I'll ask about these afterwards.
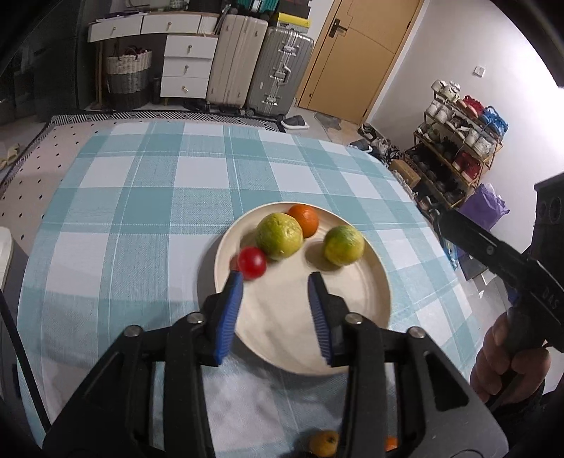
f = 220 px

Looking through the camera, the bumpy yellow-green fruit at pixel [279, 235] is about 7.9 inches away.
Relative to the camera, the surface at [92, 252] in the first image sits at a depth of 6.6 inches.
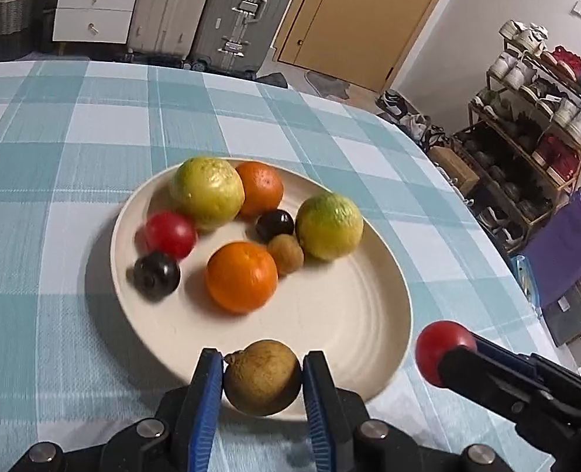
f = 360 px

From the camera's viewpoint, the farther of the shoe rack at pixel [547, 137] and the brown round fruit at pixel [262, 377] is the shoe rack.
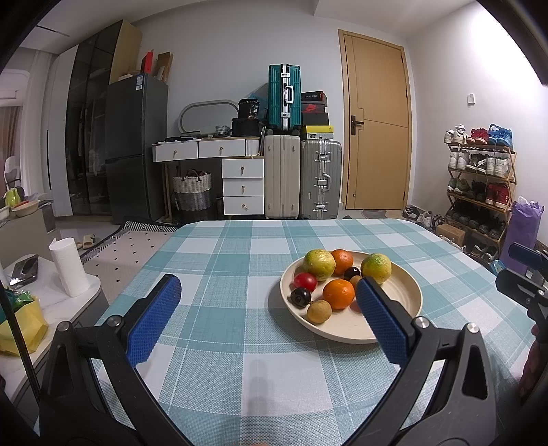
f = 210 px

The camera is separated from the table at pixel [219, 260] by 14.5 inches.
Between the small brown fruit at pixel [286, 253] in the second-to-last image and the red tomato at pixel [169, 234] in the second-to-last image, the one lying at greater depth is the small brown fruit.
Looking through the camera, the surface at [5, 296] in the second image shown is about 6.0 inches away.
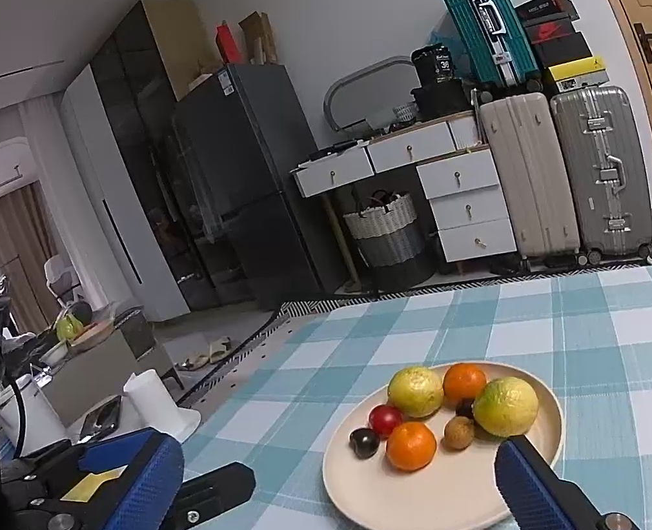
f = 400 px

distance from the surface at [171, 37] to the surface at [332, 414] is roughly 109.3 inches
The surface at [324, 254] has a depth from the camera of 89.1 inches.
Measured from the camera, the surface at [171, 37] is 89.1 inches away.
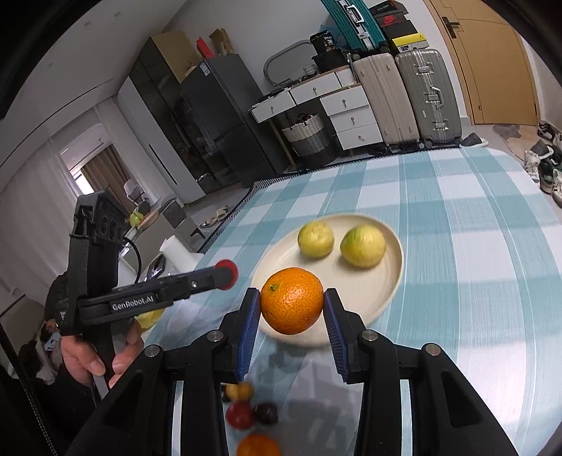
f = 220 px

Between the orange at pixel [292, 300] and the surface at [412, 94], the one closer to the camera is the orange at pixel [292, 300].
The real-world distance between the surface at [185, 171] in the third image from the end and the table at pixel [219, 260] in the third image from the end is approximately 76.4 inches.
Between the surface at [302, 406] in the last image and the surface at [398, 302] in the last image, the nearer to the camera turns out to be the surface at [302, 406] in the last image.
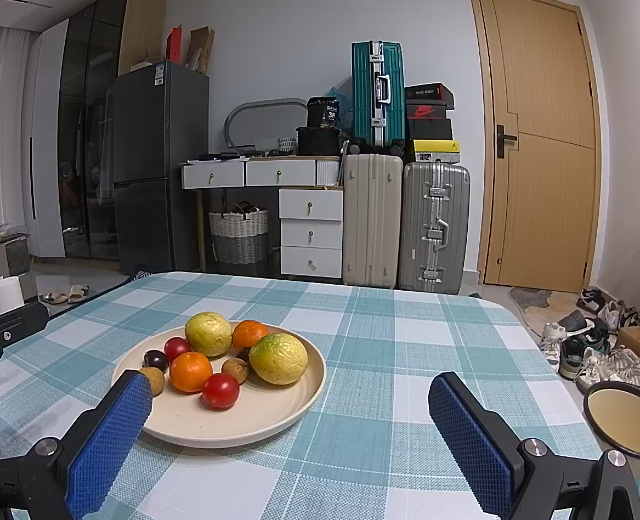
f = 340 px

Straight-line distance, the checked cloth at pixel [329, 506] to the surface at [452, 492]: 3.3 inches.
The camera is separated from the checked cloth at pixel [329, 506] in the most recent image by 6.7 inches.
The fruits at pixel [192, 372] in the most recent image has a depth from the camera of 10.6 inches.
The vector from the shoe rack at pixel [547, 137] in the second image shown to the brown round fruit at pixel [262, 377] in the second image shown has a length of 68.5 inches.
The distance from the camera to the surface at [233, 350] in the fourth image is 78.9 inches.
